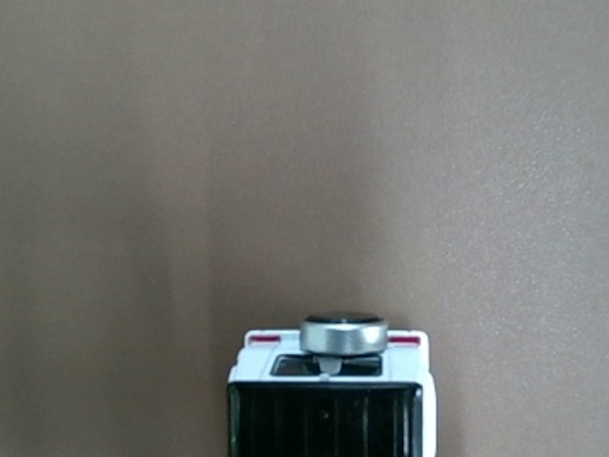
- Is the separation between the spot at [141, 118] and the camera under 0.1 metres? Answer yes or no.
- No.
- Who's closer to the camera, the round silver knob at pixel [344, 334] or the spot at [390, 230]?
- The round silver knob at pixel [344, 334] is closest.
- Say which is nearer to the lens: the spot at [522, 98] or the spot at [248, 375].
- The spot at [248, 375] is in front.
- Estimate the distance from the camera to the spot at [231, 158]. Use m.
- About 0.193 metres.
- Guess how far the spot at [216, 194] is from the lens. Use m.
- I'd say 0.193 metres.
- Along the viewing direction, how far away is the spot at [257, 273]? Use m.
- It's about 0.192 metres away.
